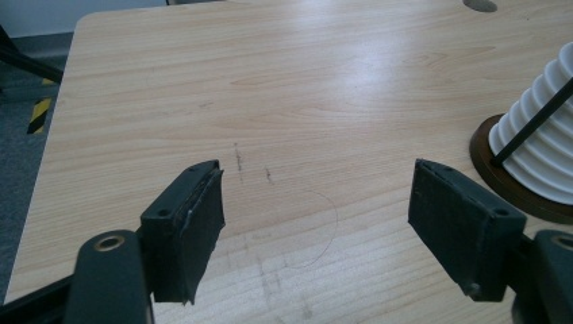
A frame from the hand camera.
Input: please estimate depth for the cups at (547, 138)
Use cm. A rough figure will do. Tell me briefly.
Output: 19 centimeters, roughly.
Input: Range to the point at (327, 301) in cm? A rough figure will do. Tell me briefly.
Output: Depth: 17 centimeters.
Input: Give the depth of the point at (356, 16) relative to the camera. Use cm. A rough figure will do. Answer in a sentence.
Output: It's roughly 39 centimeters from the lens.
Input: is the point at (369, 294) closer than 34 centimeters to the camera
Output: yes
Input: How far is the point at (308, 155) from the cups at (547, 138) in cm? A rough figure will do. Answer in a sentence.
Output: That's roughly 16 centimeters.
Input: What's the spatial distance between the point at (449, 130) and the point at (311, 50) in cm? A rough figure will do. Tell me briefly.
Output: Looks like 17 centimeters.
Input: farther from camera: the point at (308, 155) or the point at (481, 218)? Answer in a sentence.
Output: The point at (308, 155) is more distant.
